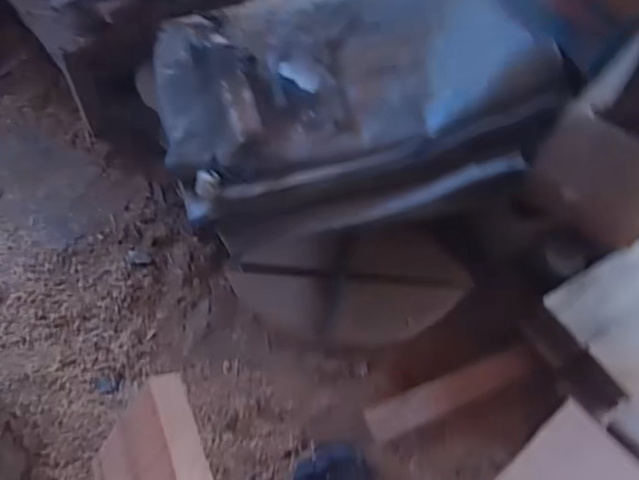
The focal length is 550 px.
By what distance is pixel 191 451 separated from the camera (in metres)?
0.522

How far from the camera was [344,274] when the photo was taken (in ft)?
3.952

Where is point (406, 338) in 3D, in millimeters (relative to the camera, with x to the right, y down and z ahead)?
(188, 210, 1198)

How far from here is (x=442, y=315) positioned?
1181 millimetres

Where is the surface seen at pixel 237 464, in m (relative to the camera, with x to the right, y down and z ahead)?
(-0.168, 0.461, 1.171)

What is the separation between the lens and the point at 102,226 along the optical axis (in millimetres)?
1316

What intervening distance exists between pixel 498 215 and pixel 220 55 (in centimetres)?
63.0

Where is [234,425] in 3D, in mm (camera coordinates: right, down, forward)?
(-179, 391, 1199)

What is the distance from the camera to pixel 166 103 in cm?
104.5

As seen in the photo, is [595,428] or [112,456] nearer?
[112,456]

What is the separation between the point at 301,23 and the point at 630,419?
1054 mm

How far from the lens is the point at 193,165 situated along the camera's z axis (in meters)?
0.953

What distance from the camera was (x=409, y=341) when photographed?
119.8 centimetres

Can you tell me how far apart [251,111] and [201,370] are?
1.905 ft

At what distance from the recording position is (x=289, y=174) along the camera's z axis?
0.998m

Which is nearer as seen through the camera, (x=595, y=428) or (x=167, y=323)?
(x=595, y=428)

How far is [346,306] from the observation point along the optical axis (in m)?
1.215

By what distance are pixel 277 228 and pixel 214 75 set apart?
14.45 inches

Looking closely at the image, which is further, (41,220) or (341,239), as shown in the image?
(41,220)

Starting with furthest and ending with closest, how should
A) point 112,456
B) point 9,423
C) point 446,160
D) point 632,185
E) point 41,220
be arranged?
point 41,220 > point 9,423 > point 446,160 > point 632,185 > point 112,456

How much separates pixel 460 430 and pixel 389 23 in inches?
34.01

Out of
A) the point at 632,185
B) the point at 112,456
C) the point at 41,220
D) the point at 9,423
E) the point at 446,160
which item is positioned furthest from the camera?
the point at 41,220

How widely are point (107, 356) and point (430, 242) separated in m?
0.725
